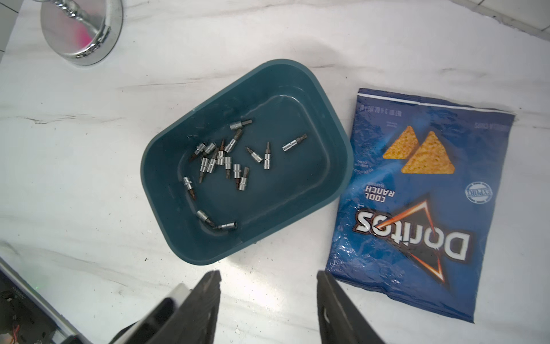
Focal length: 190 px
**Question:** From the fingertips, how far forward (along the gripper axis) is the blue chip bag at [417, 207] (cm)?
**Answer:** 13.0

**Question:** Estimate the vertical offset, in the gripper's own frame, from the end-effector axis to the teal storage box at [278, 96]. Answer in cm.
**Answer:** up 5.5

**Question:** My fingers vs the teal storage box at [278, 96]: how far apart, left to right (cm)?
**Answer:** right 1.1

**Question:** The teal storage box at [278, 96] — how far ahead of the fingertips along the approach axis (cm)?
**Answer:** 23.1

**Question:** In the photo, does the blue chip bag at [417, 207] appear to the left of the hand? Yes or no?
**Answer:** No

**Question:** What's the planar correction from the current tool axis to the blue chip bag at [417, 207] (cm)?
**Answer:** right 17.9 and down 5.2

